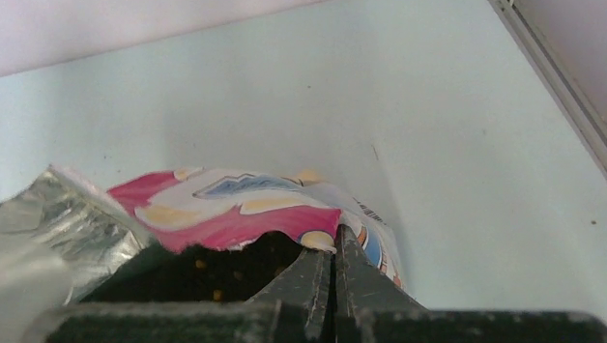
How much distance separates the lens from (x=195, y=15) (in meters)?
0.689

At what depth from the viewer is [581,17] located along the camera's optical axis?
54.6cm

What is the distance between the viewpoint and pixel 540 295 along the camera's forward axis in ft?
1.302

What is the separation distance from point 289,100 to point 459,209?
0.276 metres

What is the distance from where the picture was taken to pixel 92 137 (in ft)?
2.015

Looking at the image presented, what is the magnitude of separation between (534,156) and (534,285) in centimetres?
16.3

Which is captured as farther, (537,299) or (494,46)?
(494,46)

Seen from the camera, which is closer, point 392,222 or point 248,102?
point 392,222

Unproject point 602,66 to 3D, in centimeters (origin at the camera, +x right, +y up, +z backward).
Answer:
(39.6, 14.0, -52.2)

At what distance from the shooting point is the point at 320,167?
523 millimetres

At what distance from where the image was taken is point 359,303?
79 mm

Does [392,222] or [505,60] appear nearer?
[392,222]

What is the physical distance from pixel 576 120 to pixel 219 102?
48.6cm

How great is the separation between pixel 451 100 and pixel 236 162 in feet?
0.975

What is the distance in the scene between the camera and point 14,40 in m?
0.675

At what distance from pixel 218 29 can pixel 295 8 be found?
0.130 meters

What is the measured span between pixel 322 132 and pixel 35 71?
49.9 cm

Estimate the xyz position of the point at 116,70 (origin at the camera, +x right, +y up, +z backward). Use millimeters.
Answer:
(-293, 160, -685)

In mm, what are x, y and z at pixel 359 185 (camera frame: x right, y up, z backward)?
(68, -18, -500)

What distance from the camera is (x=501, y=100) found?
0.535m

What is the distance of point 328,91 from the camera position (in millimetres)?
592

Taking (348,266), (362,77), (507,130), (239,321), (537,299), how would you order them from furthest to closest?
(362,77) → (507,130) → (537,299) → (348,266) → (239,321)

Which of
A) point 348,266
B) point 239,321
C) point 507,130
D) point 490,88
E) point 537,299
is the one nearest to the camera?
point 239,321
